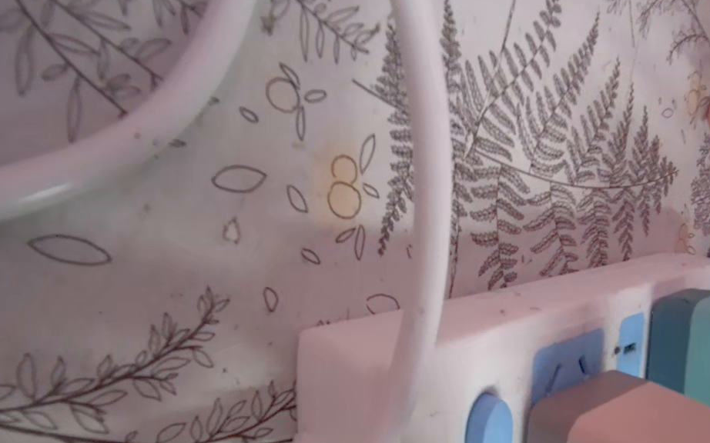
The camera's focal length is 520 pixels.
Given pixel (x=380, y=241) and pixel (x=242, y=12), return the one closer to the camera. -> Pixel (x=242, y=12), I think.
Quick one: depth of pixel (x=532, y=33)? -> Its depth is about 16cm.
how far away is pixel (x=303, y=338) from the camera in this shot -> 12cm from the camera.
